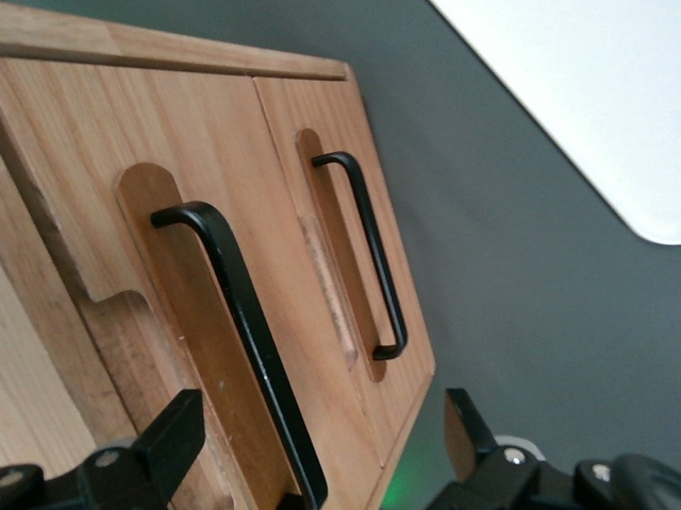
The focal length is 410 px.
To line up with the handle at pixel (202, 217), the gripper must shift left.
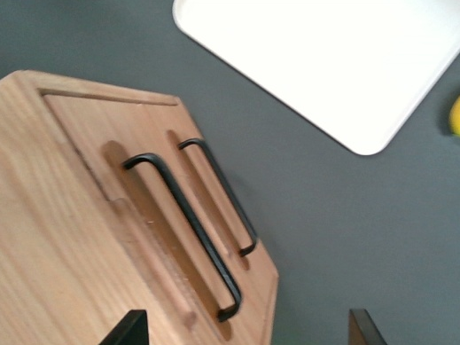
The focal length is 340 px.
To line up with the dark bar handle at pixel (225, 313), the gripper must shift left.
